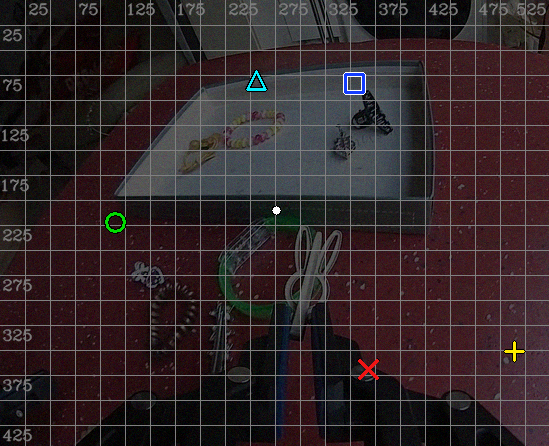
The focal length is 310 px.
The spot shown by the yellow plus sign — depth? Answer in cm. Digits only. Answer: 12.4
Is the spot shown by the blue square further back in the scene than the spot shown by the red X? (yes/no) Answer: Yes.
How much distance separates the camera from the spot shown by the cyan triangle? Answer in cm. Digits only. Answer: 36.9
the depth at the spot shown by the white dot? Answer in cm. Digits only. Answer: 22.1
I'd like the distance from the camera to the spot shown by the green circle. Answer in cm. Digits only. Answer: 32.8
